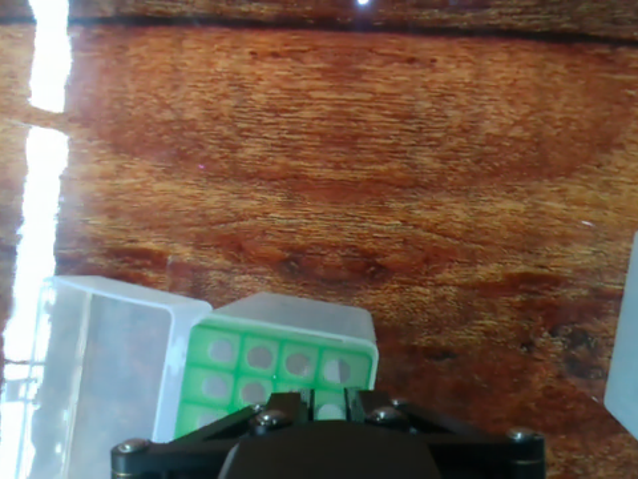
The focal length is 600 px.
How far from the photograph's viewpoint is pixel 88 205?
51.7 centimetres

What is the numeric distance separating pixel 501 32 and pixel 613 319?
24.9 centimetres

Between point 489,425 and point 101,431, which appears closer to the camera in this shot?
point 489,425

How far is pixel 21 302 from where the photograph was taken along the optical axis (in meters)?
0.525

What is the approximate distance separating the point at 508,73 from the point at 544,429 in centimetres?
28.9

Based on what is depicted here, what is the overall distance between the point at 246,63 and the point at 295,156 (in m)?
0.088

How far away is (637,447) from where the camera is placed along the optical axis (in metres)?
0.477

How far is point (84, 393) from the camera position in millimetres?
521

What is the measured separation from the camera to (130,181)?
51.4 cm

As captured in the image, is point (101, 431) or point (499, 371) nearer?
point (499, 371)

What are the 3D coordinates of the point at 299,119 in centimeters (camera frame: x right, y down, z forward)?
(-1.6, -10.0, 49.9)

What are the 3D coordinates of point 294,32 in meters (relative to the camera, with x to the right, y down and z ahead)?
(-0.020, -0.171, 0.498)

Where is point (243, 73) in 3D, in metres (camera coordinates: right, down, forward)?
(-0.063, -0.138, 0.503)

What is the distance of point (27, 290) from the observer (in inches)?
20.63

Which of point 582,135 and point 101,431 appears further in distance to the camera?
point 101,431

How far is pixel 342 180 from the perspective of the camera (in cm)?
49.7

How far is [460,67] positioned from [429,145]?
0.068 meters

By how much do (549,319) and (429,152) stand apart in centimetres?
16.7

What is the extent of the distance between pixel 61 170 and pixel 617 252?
465 millimetres

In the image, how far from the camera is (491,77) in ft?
1.588

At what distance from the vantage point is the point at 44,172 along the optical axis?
1.708ft
